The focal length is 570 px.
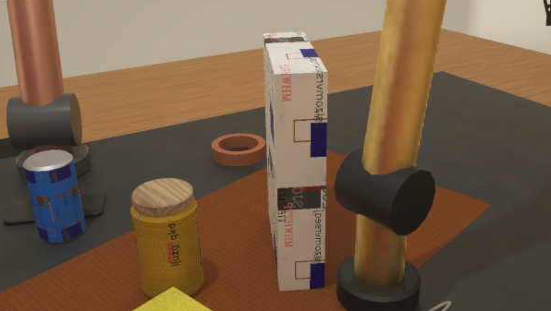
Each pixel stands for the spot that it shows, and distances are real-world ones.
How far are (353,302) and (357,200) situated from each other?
0.411 feet

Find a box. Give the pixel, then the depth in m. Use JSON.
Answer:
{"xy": [296, 158], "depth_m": 0.635}

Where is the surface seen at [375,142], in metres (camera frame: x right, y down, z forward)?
(0.105, -0.013, 0.598)

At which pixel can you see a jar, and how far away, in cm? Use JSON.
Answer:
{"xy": [167, 236], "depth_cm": 65.2}

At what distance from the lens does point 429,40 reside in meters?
0.56

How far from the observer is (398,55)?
56.3 cm

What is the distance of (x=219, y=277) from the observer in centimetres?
73.9

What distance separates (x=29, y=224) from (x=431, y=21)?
66.1cm

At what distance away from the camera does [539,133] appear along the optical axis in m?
1.16

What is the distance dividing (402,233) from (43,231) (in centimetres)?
50.9

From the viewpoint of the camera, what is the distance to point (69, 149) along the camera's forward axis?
1023 mm

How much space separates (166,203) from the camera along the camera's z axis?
25.29 inches

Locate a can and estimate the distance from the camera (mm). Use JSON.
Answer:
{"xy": [55, 196], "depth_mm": 790}

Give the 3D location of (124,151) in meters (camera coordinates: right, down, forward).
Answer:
(-0.296, -0.007, 1.119)

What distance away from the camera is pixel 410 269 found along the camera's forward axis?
27.05 inches

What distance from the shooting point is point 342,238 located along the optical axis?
2.677 ft

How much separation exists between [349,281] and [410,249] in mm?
155
